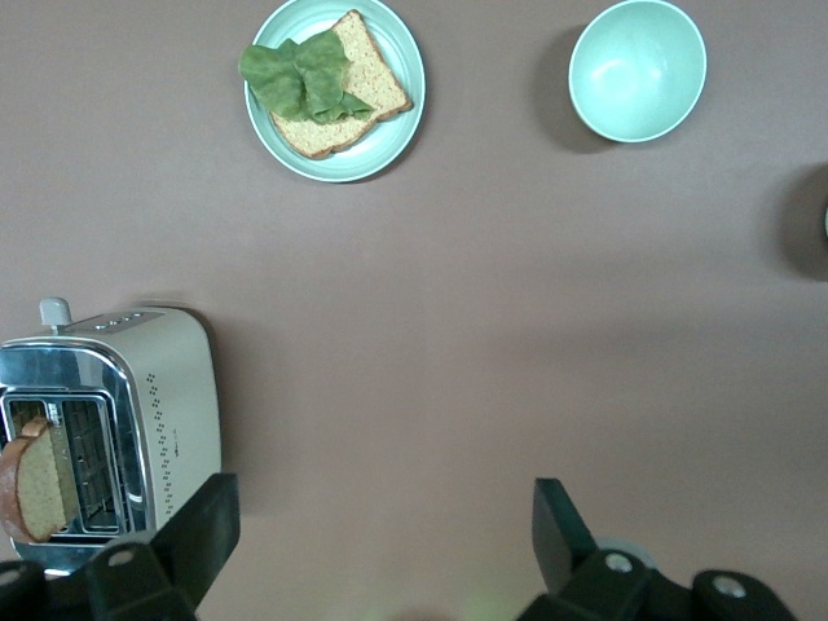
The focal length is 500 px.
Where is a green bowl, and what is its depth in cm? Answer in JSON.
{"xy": [637, 67], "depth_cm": 53.5}
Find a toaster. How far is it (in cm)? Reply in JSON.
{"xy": [111, 434], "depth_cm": 48.8}
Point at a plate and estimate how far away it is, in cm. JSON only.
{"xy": [388, 139], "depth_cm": 56.6}
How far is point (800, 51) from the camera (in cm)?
53.4
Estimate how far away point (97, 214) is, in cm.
60.8
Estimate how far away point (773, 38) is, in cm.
53.3
